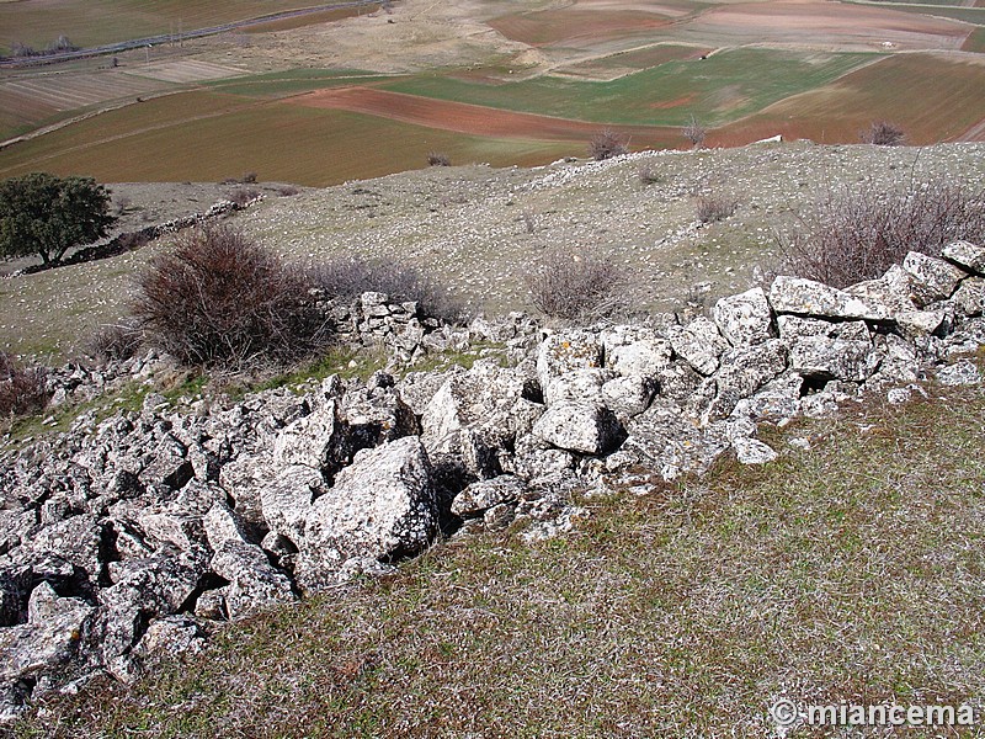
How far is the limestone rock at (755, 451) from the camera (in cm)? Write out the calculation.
Edges: (735, 453), (777, 453)
Real span ~ 33.0 cm
Apparent span = 777 - 735 = 42 px
Focal length ~ 770 px
Depth = focal length * real span / apparent span = 770 * 33.0 / 42 = 605.0 cm
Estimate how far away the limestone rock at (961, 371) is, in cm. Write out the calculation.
Edges: (936, 377), (980, 373)
Real span ~ 37.6 cm
Apparent span = sqrt((980 - 936)**2 + (377 - 373)**2) = 44 px
Depth = focal length * real span / apparent span = 770 * 37.6 / 44 = 658.0 cm
